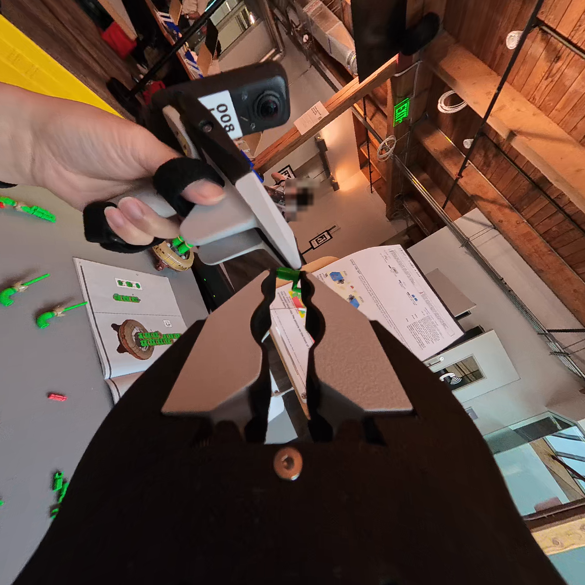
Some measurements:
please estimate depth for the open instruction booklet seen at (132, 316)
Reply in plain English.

The range from the camera to the open instruction booklet seen at (132, 316) is 407 mm.

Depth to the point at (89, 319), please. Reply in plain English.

From where the picture was taken, the point at (89, 319) is about 343 mm away.

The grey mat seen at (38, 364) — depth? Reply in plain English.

The distance between the lens and the grey mat seen at (38, 364) is 269 mm.

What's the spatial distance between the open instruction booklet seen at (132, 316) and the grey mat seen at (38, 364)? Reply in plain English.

The estimated distance from the grey mat seen at (38, 364) to the open instruction booklet seen at (132, 316) is 143 mm.

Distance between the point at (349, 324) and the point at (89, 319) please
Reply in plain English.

In the real scene, the point at (349, 324) and the point at (89, 319) are separated by 396 mm, point to point.

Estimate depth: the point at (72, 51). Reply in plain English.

The image puts the point at (72, 51) at a depth of 2268 mm.

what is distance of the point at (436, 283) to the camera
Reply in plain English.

Judging by eye, the point at (436, 283) is 4179 mm from the camera.

